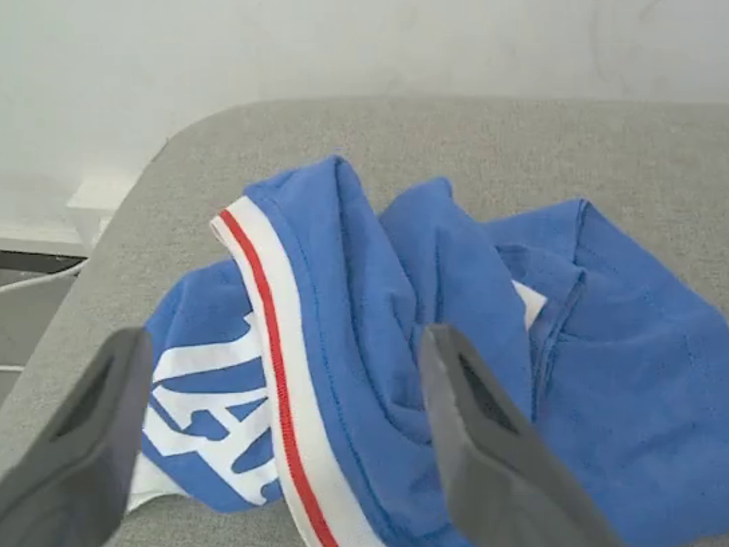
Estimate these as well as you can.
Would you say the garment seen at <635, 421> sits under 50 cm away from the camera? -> Yes.
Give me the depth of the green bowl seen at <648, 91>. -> I can't tell, because I don't see any green bowl.
